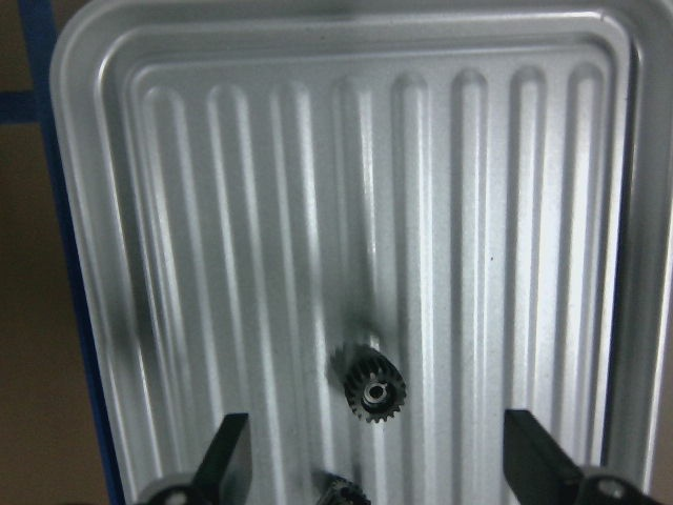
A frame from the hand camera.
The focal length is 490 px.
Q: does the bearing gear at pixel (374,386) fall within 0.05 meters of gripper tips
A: Yes
